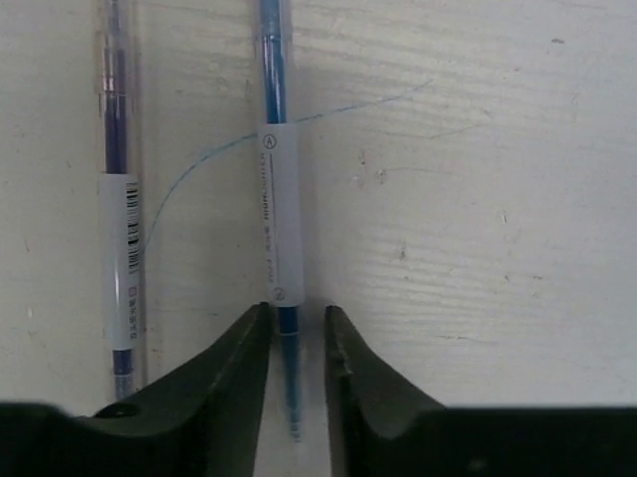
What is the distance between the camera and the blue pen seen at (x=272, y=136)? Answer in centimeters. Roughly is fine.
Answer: 13
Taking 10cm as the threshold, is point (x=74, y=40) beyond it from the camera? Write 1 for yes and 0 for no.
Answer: 1
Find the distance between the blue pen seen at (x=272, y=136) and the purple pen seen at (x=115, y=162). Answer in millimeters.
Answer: 41
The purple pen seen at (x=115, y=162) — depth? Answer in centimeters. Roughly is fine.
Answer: 13
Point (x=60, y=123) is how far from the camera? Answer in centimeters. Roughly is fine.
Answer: 13
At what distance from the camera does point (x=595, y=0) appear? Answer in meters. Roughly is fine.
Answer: 0.13
